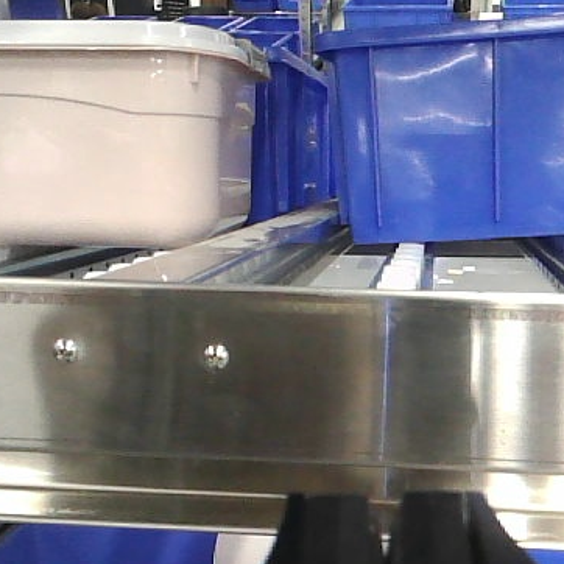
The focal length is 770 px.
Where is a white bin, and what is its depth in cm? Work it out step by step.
Position in the image: (52, 136)
Endpoints: (74, 21), (74, 245)
Apparent size = 245 - 21 = 224 px
Physical size: about 15.2 cm
Depth = focal length * physical size / apparent size = 770 * 15.2 / 224 = 52.2 cm
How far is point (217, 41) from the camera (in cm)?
54.9
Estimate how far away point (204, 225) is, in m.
0.590
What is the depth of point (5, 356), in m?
0.294
